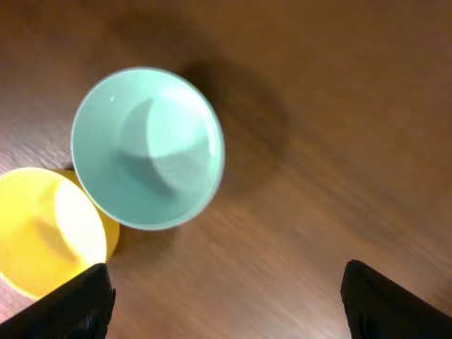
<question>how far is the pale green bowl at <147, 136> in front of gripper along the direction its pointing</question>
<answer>Around 19.7 cm to go.</answer>
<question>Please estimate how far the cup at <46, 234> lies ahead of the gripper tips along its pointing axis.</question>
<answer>18.1 cm ahead.</answer>
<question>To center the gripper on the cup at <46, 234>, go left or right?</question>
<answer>For the cup at <46, 234>, it's left.</answer>
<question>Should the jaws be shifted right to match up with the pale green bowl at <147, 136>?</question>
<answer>no</answer>
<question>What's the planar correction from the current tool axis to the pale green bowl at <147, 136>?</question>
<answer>Move 7.7 cm left and 2.4 cm down.</answer>
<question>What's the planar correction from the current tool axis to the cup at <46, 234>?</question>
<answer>You'd move 19.0 cm left and 12.6 cm down.</answer>
